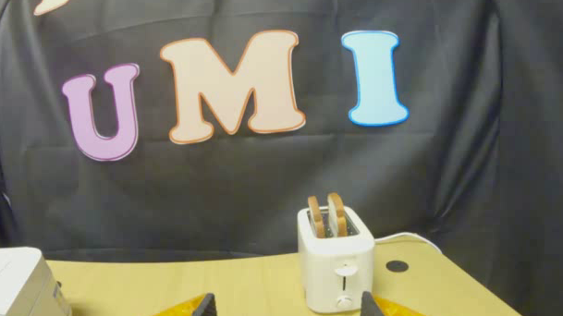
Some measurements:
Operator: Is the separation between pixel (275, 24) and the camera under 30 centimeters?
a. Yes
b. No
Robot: b
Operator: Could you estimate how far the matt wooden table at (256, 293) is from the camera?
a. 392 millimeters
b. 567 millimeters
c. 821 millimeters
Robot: b
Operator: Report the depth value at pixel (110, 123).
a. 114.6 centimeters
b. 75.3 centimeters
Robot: b
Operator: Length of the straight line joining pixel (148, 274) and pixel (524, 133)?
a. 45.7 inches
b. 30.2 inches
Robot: a
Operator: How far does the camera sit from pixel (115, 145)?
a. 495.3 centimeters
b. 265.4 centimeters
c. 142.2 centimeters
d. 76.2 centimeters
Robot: d
